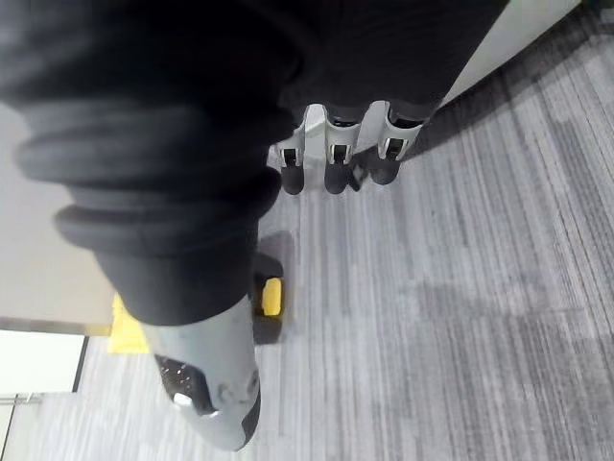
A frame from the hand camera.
camera depth of the spot at pixel <505, 363>	52 cm.
range to the spot at pixel <530, 350>	50 cm.
depth of the spot at pixel <263, 269>	111 cm.
farther object (the spot at pixel <494, 378> | the spot at pixel <435, 205>)	The spot at pixel <435, 205>.
camera-nearest of the spot at pixel <480, 153> and the spot at pixel <359, 248>	The spot at pixel <480, 153>.
